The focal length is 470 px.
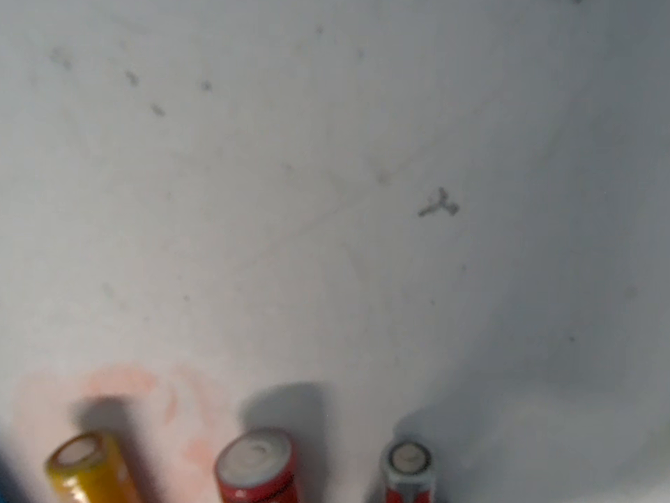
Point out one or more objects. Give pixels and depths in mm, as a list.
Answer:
- slim black-and-red battery (406,486): 79 mm

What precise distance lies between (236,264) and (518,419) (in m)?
0.06

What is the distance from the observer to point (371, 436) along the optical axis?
0.283 feet

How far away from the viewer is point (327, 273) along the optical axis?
7.6 cm

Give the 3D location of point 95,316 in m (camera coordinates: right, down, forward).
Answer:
(-0.038, 0.010, 0.081)

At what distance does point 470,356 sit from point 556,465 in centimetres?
3.0

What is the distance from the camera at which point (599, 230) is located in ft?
0.23

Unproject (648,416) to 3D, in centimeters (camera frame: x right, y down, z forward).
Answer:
(5.9, 2.9, 8.1)

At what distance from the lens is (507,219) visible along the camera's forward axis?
0.07 meters

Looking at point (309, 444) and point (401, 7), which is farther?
point (309, 444)

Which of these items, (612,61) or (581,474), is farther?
(581,474)

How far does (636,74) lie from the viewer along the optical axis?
0.06 m

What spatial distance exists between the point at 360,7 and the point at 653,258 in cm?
5.8

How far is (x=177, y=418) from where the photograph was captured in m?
0.09

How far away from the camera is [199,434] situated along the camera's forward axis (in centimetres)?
8.9

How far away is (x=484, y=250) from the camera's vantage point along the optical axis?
0.07m

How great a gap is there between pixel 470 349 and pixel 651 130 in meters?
0.04
